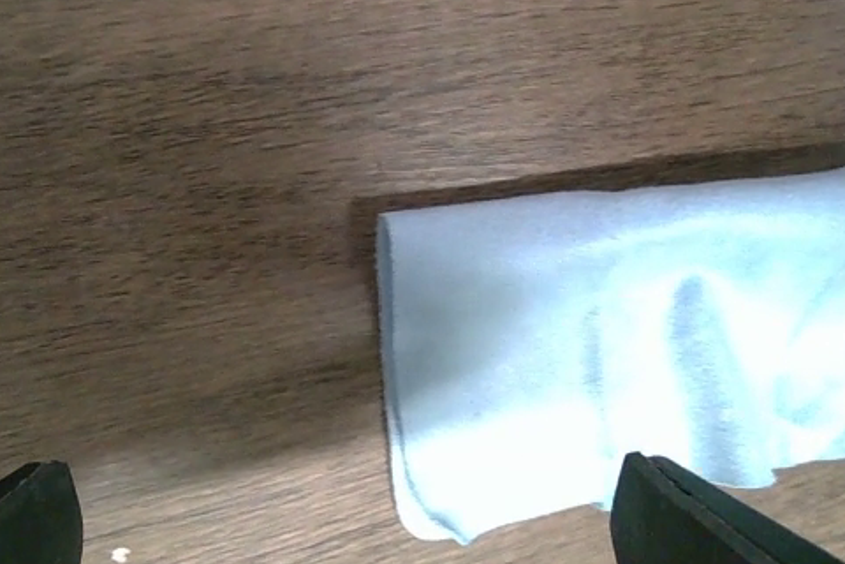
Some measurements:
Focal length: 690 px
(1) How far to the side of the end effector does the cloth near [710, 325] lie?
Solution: 70 mm right
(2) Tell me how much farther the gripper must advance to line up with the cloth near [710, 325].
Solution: 42 mm
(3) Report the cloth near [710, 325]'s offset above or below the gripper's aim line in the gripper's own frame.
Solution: 2 mm up
